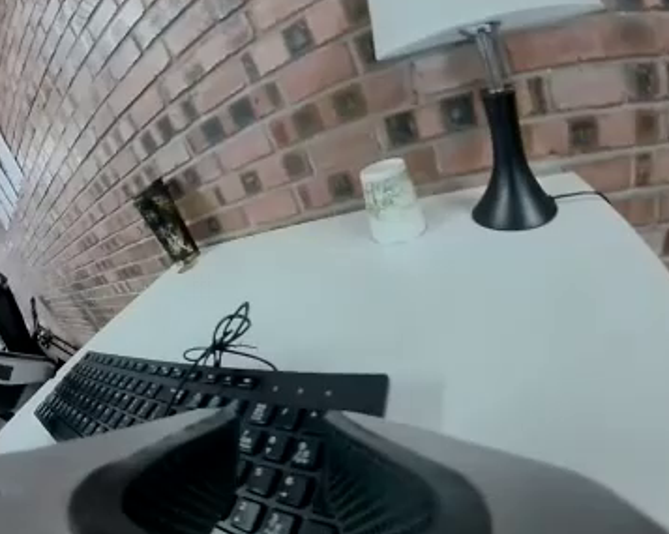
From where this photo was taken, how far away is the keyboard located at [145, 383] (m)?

That's 0.217 m.

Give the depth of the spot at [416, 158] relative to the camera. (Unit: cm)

41.2 cm or so.

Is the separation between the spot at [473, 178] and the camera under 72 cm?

yes

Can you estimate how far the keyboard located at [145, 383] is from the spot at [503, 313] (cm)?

Roughly 31.5 cm in a straight line.

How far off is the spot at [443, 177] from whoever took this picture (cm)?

About 41.5 cm from the camera.

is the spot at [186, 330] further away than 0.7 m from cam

no

